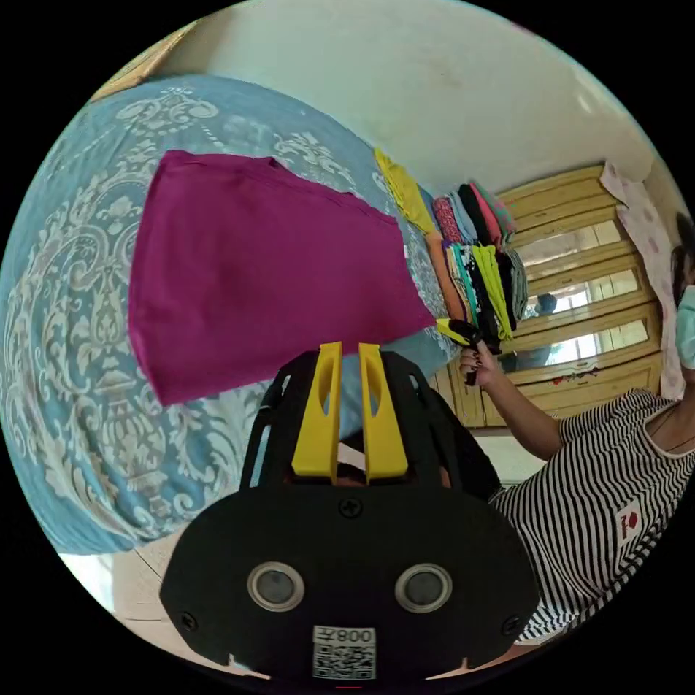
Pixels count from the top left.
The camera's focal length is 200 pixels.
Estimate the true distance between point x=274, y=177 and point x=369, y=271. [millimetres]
288

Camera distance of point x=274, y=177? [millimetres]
298

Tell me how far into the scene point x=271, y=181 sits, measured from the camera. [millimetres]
294

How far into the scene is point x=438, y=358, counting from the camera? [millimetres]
633

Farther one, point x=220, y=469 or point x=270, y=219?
point x=270, y=219

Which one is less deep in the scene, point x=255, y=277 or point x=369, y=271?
point x=255, y=277

